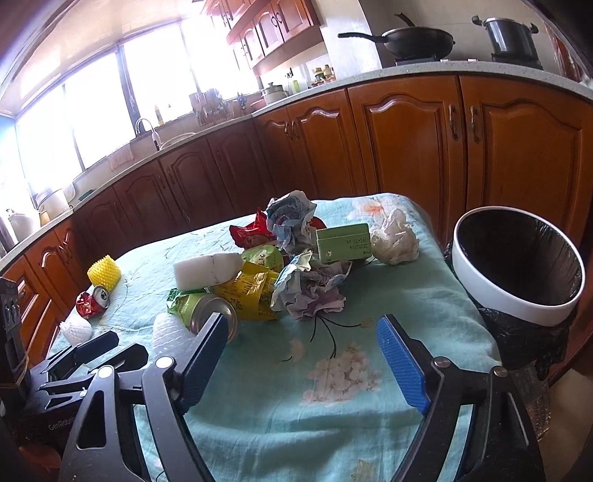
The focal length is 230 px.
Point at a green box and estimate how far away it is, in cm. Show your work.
Location: (340, 243)
Edges: (318, 247), (370, 240)
Apparent span = sqrt((370 - 318)^2 + (247 - 240)^2) = 52 px
Physical span ≈ 4.4 cm
Distance = focal length * physical span / apparent span = 230 * 4.4 / 52 = 19.5 cm
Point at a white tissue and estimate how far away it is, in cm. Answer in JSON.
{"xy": [394, 241], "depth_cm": 22.4}
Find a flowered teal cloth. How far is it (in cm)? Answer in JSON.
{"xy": [293, 405], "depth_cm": 14.5}
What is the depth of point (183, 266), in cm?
18.4
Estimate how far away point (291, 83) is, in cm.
125.0
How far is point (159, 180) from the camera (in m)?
1.189
